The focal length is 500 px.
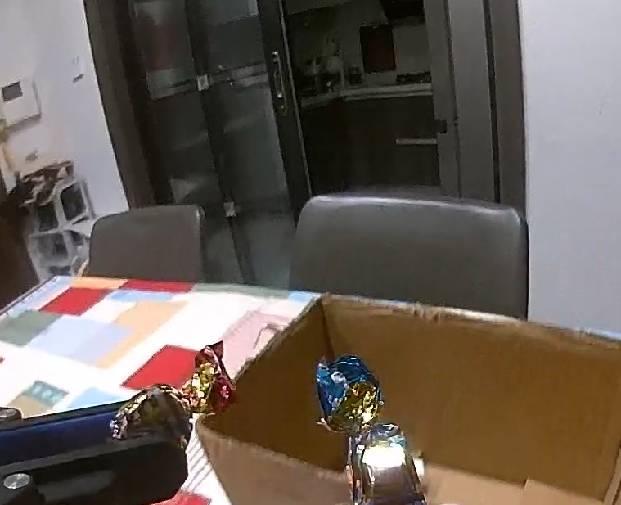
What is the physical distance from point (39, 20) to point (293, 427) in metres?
2.382

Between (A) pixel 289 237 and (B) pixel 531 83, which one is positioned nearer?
(B) pixel 531 83

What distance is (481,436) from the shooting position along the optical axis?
33.4 cm

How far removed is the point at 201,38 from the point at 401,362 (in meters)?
1.677

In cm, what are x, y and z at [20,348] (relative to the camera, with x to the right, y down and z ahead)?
(-53.6, 13.6, 80.8)

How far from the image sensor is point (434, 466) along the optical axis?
37.0cm

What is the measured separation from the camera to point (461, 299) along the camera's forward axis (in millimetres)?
651

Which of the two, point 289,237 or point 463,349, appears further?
point 289,237

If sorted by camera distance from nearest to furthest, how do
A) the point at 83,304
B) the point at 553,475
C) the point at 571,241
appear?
the point at 553,475
the point at 83,304
the point at 571,241

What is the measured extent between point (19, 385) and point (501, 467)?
2.290 feet

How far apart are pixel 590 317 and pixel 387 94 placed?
7.967ft

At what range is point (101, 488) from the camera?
10.4 cm

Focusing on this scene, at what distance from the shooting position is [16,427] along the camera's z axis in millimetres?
122

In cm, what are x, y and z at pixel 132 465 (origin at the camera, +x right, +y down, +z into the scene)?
(-4.8, 5.1, 11.6)

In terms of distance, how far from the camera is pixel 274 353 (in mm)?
322

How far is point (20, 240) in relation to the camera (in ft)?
7.057

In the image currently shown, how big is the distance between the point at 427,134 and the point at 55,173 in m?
2.291

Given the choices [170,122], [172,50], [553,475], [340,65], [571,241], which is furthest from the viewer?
[340,65]

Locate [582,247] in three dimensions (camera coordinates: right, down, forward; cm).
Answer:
(70.8, -4.3, 120.2)

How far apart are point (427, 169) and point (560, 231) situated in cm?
223.1

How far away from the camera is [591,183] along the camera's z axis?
1127 millimetres

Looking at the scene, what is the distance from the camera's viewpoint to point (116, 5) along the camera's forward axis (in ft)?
5.892

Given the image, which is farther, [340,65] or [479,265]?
[340,65]
